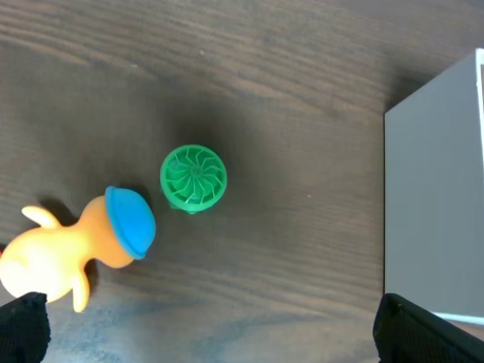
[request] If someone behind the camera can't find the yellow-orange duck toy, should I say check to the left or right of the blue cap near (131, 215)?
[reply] left
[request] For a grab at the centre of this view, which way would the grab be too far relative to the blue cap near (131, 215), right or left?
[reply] right
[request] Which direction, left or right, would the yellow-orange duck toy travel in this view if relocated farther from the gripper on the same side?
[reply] left
